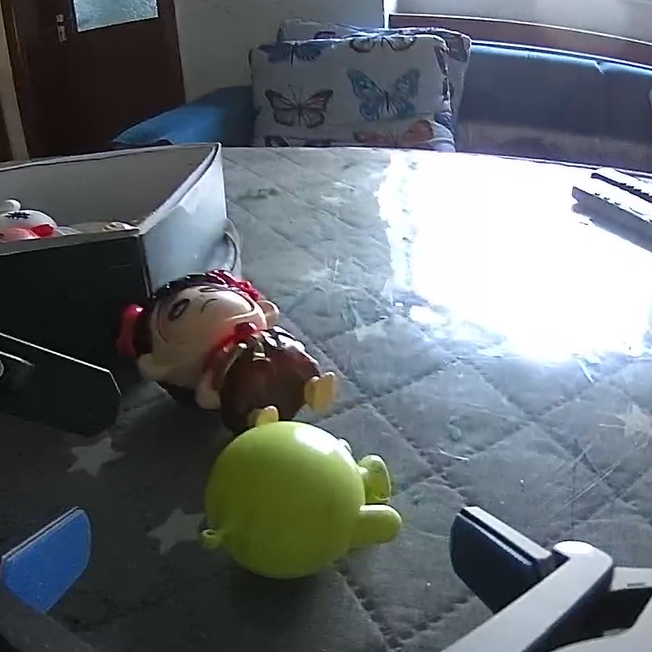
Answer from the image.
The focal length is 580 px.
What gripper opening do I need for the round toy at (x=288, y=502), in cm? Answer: My estimate is 5.7 cm.
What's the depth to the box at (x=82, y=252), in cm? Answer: 25.8 cm.
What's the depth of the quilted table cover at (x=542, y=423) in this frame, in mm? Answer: Depth: 236 mm.
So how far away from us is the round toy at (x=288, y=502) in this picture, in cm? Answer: I'd say 16.0 cm.
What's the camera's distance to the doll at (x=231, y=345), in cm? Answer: 22.6 cm, roughly.
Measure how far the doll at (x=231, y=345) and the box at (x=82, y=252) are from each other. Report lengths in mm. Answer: My estimate is 91 mm.
